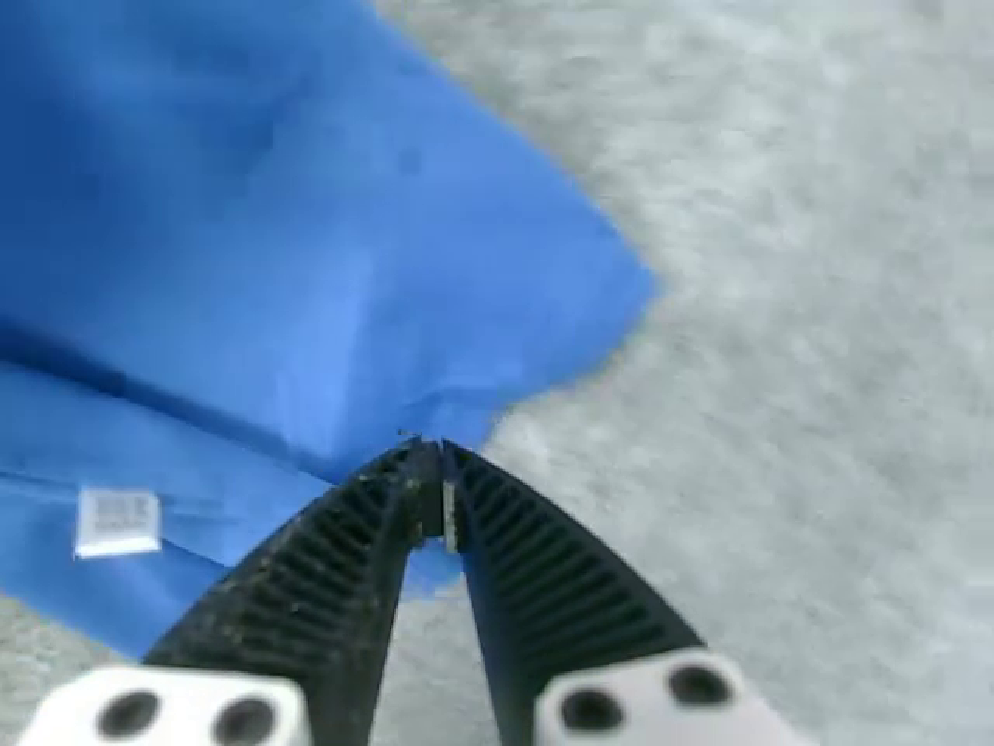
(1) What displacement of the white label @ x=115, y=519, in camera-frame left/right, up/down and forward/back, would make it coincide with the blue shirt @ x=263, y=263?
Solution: 43 mm to the right, then 66 mm up, then 13 mm back
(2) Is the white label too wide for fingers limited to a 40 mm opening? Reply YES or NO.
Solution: NO
